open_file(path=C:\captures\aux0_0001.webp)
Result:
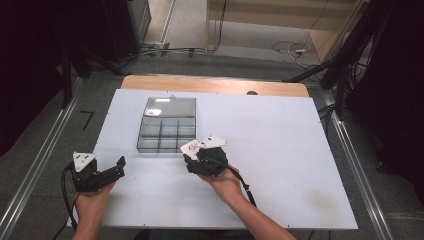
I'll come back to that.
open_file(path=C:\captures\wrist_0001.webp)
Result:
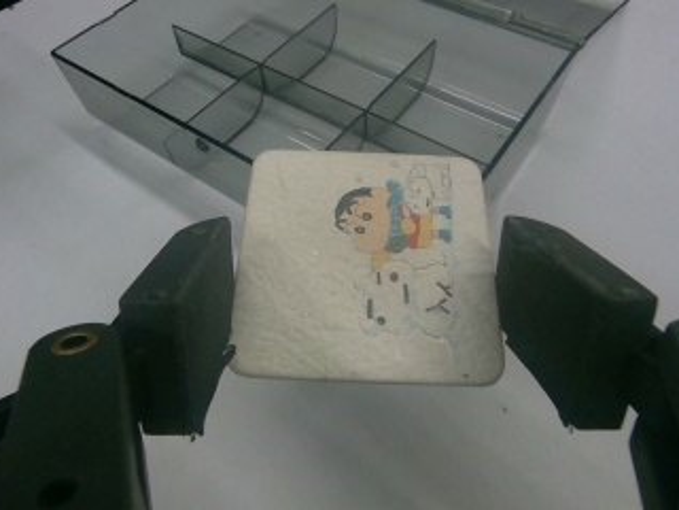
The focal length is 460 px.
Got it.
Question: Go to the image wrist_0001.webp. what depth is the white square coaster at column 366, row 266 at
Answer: 0.093 m

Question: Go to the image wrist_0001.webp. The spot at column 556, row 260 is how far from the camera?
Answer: 0.077 m

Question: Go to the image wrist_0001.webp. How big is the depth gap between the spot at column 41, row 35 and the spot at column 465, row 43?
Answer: 0.066 m

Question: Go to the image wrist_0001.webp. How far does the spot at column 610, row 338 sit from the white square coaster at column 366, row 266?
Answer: 0.044 m

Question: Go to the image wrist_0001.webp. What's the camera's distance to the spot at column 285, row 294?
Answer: 0.091 m

